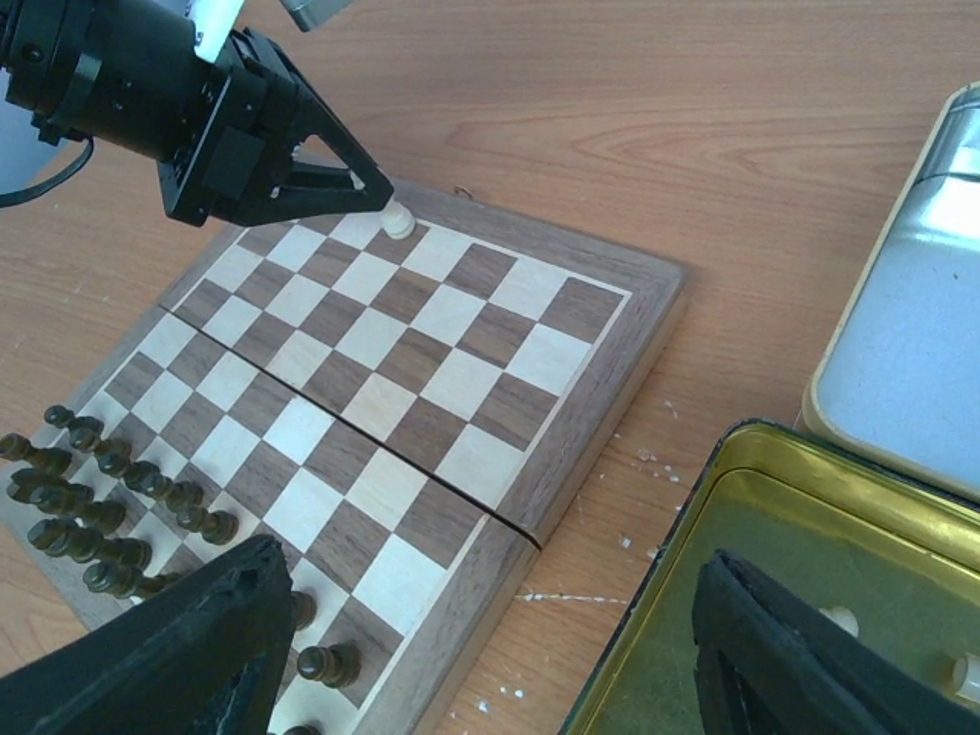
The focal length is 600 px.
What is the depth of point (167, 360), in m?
0.35
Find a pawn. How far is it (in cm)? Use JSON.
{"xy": [334, 666], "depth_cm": 21.9}
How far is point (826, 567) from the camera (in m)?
0.22
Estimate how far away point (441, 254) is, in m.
0.33
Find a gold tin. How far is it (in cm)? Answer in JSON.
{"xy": [855, 536], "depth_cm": 22.6}
